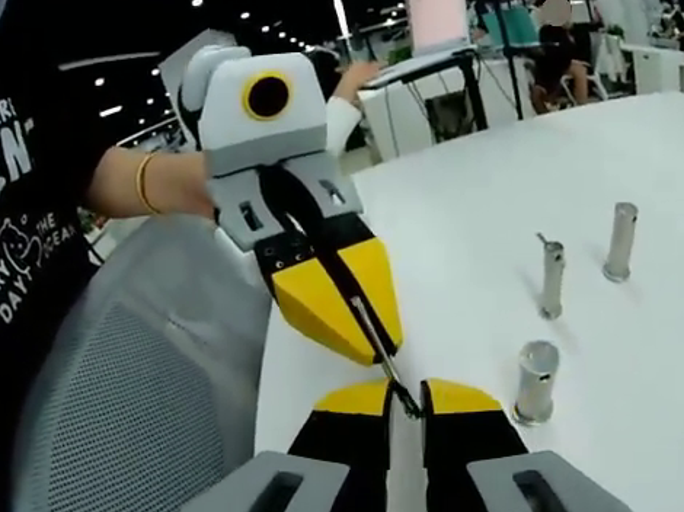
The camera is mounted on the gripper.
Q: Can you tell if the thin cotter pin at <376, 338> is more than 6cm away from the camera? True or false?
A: True.
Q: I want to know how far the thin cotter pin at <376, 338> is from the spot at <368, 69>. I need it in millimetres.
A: My estimate is 606mm.
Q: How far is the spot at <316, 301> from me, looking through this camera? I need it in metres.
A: It's about 0.111m away.
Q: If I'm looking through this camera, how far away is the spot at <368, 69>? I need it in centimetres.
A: Its depth is about 54.8cm.
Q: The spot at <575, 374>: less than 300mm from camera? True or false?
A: True.
